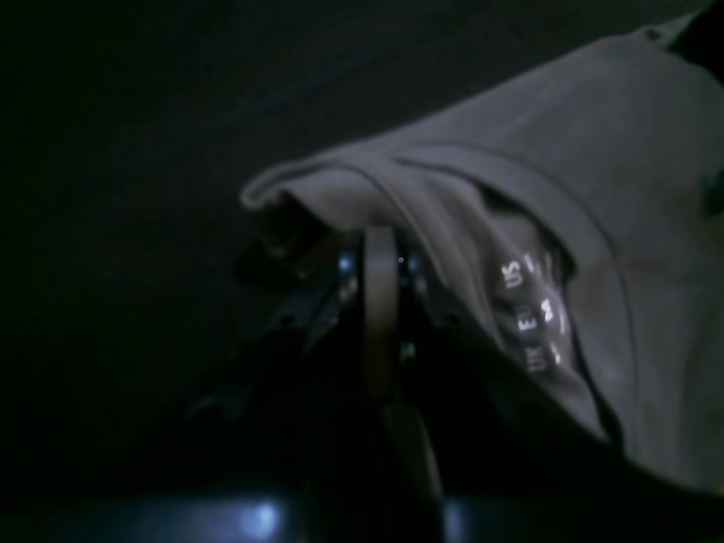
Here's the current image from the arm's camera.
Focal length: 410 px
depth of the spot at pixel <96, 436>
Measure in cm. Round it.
~12 cm
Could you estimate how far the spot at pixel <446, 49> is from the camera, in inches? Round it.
~6 in
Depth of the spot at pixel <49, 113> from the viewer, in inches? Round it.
~5 in
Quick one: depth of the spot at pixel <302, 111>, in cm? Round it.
~14 cm
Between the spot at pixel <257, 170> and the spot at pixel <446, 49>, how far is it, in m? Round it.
~0.09 m
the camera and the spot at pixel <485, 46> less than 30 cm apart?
yes
